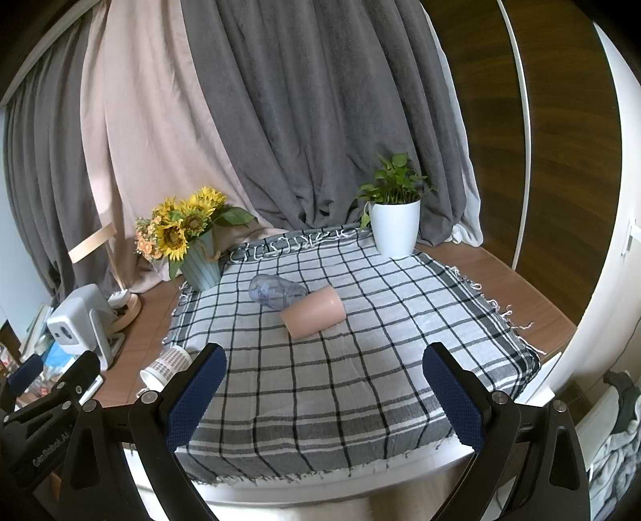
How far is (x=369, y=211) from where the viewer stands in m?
0.634

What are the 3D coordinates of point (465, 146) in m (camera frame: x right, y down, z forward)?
(0.407, -0.369, 0.550)

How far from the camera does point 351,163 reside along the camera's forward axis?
0.711 metres

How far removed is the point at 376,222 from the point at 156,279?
30.78 inches

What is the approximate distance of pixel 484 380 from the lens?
0.975 ft

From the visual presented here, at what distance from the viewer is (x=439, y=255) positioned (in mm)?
634

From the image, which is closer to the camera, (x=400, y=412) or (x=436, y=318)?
(x=400, y=412)

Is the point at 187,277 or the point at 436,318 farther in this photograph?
the point at 187,277

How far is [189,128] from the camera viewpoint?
1.748 ft

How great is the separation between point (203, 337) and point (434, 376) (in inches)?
19.96

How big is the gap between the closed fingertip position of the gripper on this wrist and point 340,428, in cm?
23.6

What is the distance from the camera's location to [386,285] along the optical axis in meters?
0.552

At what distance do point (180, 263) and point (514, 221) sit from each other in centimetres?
83.6

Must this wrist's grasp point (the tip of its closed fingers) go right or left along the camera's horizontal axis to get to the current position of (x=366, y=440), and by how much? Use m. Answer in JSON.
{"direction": "right", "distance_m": 0.057}

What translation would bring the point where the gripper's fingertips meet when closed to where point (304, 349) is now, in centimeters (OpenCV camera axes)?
(-3.5, 9.7, 30.1)

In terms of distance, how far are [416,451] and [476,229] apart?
615mm

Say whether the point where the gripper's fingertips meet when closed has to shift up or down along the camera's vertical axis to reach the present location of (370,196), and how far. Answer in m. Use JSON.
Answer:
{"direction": "up", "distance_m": 0.233}

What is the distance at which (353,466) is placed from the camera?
34.4cm

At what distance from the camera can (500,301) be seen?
17.14 inches

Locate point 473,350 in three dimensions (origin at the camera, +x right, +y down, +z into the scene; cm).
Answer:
(25.6, 12.9, 35.1)

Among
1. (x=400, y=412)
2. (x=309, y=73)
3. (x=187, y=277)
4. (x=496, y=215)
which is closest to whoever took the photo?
(x=400, y=412)

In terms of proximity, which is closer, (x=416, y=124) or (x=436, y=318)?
(x=436, y=318)

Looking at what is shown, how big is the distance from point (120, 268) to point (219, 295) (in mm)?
459

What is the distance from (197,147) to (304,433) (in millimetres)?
726

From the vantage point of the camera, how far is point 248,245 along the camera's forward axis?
2.516 ft

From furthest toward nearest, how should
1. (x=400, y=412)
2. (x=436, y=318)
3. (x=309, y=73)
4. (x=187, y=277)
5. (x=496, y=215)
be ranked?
(x=187, y=277) > (x=496, y=215) > (x=309, y=73) > (x=436, y=318) > (x=400, y=412)

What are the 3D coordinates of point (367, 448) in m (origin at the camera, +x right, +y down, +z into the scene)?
(0.063, 0.253, 0.291)
